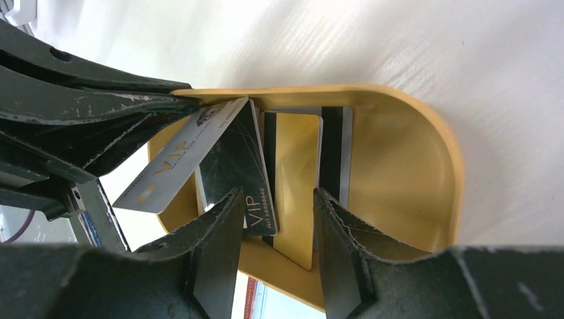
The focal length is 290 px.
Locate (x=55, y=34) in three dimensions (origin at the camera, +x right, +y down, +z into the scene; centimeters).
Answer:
(-31.4, -17.7, 39.8)

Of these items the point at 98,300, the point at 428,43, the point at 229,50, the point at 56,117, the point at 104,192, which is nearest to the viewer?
the point at 98,300

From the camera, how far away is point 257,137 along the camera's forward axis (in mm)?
165

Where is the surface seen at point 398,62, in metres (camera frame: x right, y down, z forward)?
(0.059, -0.049, 0.143)

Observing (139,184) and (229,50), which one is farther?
(229,50)

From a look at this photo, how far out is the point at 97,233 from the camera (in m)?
0.373

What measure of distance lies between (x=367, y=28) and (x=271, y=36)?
0.209 ft

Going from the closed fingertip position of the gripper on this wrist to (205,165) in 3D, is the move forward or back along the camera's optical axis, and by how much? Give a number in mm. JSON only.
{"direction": "forward", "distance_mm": 26}

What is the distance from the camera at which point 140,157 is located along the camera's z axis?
0.967ft

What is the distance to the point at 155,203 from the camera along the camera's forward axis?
130 millimetres

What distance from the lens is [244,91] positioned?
15.9 cm

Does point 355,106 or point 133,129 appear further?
point 133,129

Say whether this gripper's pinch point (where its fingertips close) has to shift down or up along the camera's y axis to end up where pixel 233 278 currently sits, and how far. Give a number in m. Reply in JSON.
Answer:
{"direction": "down", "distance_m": 0.028}

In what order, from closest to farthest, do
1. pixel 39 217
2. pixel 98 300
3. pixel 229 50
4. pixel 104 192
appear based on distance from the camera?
1. pixel 98 300
2. pixel 229 50
3. pixel 104 192
4. pixel 39 217

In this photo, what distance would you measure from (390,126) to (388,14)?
0.057 metres

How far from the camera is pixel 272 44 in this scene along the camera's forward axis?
7.34 inches

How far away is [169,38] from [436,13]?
20.9cm

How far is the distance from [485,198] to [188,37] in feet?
0.753

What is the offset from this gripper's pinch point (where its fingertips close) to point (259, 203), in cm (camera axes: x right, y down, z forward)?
(-1.1, 0.8, 1.9)

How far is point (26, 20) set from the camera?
434 millimetres

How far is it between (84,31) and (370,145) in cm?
37.7

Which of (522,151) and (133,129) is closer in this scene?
(522,151)

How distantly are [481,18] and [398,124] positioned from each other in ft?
0.180

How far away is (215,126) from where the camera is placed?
160mm

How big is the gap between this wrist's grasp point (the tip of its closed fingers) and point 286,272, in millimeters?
45

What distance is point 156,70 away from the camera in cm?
26.4

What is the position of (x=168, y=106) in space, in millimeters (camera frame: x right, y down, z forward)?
(-67, -32, 171)
